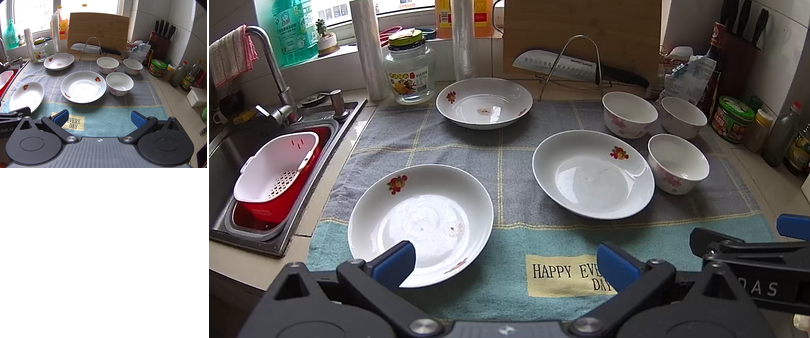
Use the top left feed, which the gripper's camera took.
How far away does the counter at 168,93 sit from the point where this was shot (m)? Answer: 0.429 m
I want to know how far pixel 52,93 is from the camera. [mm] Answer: 369 mm
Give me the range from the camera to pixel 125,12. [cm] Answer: 51.5 cm
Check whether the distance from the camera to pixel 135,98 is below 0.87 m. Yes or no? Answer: yes
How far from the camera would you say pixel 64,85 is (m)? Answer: 0.375 m
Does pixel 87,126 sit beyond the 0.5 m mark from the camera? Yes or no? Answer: no
